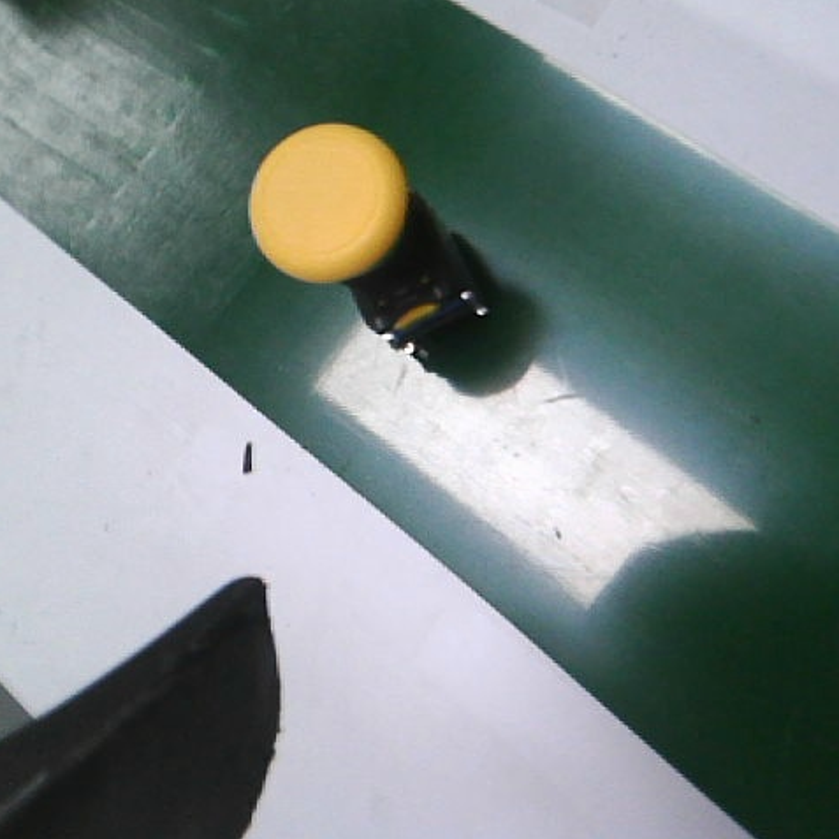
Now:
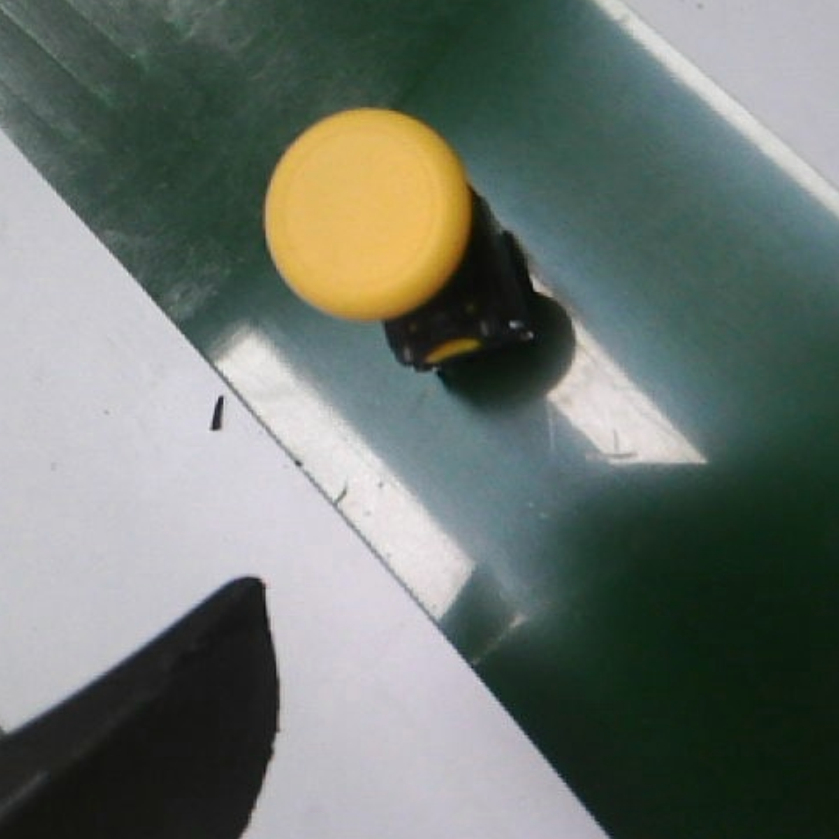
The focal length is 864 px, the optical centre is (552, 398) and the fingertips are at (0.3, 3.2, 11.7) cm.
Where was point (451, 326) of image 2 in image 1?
[411, 295]
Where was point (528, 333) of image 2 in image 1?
[482, 307]
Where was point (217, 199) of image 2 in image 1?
[213, 247]
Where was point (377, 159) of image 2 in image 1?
[332, 158]
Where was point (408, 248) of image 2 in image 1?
[359, 222]
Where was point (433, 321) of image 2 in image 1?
[397, 294]
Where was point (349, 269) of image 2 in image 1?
[316, 242]
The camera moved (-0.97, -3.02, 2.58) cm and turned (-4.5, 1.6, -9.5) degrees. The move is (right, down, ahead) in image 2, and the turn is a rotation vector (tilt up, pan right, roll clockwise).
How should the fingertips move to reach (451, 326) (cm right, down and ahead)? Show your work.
Match in image 1: (411, 295)
Lens distortion: small
With the camera's turn undone = (411, 295) rotated by (4.5, -1.6, 9.5) degrees = (409, 201)
Disparity in y = 201 - 326 = -125 px
Pixels from centre = 201 - 398 = -197 px
Depth = (focal length * move down - pixels from centre * move ahead) / disparity = (864 * (-3.02) - (-197) * 2.58) / (-125) = (-2609.28 - (-508.26)) / (-125) = -2101.02 / (-125) = 16.8 cm
Right of the camera = (x - centre x) * depth / focal length = (451 - 552) * 16.8 / 864 = -2.0 cm
Down from the camera = (y - centre y) * depth / focal length = (326 - 398) * 16.8 / 864 = -1.4 cm
From the fingertips = (right, down, depth) - fingertips = (-2.0, -1.4, 16.8) - (0.3, 3.2, 11.7) = (-2.3, -4.6, 5.1) cm
If I closed now, would that point be between the fingertips? no
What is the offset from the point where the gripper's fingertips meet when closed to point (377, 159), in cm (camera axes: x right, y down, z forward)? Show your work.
Match in image 1: (332, 158)
Lens distortion: small
With the camera's turn undone = (332, 158) rotated by (4.5, -1.6, 9.5) degrees = (350, 45)
Disparity in y = 45 - 159 = -114 px
Pixels from centre = 45 - 398 = -353 px
Depth = (focal length * move down - pixels from centre * move ahead) / disparity = (864 * (-3.02) - (-353) * 2.58) / (-114) = (-2609.28 - (-910.74)) / (-114) = -1698.54 / (-114) = 14.9 cm
Right of the camera = (x - centre x) * depth / focal length = (377 - 552) * 14.9 / 864 = -3.0 cm
Down from the camera = (y - centre y) * depth / focal length = (159 - 398) * 14.9 / 864 = -4.1 cm
From the fingertips = (right, down, depth) - fingertips = (-3.0, -4.1, 14.9) - (0.3, 3.2, 11.7) = (-3.3, -7.3, 3.2) cm
If I closed now, would that point be between the fingertips? no
